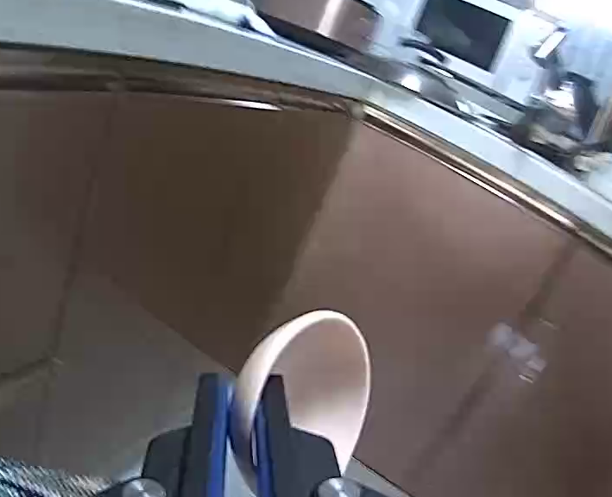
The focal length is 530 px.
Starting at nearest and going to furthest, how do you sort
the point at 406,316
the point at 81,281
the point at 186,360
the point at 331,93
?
1. the point at 81,281
2. the point at 331,93
3. the point at 186,360
4. the point at 406,316

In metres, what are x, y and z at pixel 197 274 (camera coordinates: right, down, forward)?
(-0.153, 0.037, 0.739)

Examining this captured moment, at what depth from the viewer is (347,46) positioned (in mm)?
1260

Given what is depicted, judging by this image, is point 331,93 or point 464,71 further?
point 464,71

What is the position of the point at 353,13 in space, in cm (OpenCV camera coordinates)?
(13.1, -58.7, 123.9)

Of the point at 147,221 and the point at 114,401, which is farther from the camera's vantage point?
the point at 114,401

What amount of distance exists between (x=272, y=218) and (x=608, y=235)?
0.579m

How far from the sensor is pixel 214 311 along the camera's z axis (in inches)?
33.68

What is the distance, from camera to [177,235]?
0.635m

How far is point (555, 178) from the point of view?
82.8 cm

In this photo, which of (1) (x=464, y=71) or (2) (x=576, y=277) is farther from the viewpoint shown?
(1) (x=464, y=71)

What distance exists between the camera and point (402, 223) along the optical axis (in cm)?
96.3

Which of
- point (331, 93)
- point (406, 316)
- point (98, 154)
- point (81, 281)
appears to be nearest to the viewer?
point (98, 154)

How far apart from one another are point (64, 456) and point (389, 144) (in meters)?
0.749

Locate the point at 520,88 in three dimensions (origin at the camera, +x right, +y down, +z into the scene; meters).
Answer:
(0.568, -0.413, 1.268)

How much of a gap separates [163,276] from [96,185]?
0.215 meters

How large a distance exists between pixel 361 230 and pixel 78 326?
588 mm

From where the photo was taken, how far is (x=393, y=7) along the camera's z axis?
1.403 metres

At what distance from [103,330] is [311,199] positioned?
0.485 m

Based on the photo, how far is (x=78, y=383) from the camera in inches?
23.65

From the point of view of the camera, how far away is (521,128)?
87.1 centimetres

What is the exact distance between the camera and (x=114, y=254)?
21.30 inches

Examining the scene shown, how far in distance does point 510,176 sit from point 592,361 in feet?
1.201
